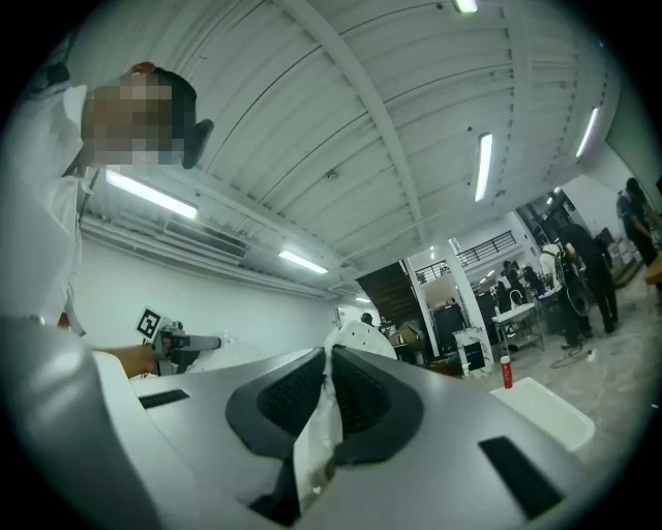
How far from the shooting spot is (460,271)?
2.474 metres

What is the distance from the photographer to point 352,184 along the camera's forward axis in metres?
1.830

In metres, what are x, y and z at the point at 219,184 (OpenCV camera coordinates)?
(-1.225, -0.931, 1.415)

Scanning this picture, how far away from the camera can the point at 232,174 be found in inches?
55.57

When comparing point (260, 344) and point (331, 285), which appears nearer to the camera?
point (260, 344)

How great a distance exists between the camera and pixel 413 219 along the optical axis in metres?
2.598

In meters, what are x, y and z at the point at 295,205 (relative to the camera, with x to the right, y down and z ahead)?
(-0.458, -0.842, 1.995)

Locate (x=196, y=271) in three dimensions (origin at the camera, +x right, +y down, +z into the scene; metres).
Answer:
(-2.296, 0.066, 2.211)

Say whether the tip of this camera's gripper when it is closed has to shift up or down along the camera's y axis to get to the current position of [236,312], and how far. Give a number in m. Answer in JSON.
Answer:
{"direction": "down", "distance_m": 0.777}

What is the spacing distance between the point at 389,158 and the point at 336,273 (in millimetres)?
2783

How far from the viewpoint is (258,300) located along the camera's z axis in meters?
3.082

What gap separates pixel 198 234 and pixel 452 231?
4.910 meters

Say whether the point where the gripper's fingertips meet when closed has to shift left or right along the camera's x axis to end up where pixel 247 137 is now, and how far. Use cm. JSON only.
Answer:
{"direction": "left", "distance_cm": 76.3}

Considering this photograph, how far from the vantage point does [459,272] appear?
2486 mm

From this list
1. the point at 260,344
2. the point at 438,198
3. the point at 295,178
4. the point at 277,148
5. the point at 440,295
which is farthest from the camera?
the point at 440,295

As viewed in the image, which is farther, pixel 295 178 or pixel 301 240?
pixel 301 240

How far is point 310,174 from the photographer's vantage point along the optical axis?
5.341 ft

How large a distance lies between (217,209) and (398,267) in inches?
152.00

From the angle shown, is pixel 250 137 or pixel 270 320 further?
pixel 270 320

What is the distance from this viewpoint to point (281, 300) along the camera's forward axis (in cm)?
357.7

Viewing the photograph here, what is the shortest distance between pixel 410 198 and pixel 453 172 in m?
0.819

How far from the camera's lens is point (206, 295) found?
228.5cm

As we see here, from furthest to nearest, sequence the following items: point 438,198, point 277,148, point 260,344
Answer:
point 260,344, point 438,198, point 277,148

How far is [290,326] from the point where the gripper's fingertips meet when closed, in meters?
3.729

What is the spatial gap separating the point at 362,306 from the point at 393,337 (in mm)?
2833

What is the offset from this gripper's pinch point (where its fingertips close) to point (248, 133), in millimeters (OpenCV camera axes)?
(-741, -1308, 979)

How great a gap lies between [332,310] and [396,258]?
267.5 cm
